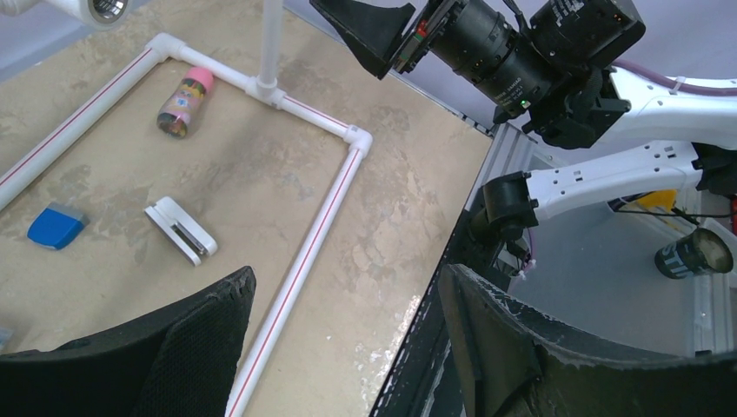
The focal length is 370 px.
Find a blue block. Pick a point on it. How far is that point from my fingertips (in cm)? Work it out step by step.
Where the fingertips would meet: at (354, 275), depth ≈ 14.8 cm
Blue block: at (54, 226), depth ≈ 45.9 cm
Forward = object depth - fingertip depth = 45.9 - 14.8 = 31.1 cm
Right of the fingertips ≈ -39.0 cm
Down from the fingertips ≈ -0.7 cm
Straight-line distance = sqrt(forward^2 + right^2 + down^2) = sqrt(31.1^2 + (-39.0)^2 + (-0.7)^2) = 49.9 cm
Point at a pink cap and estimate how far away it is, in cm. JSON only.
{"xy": [201, 76], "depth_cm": 60.2}
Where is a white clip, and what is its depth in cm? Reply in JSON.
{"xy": [182, 229], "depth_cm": 49.9}
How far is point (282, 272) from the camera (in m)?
0.539
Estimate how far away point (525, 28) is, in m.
0.299
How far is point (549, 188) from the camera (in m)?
0.520
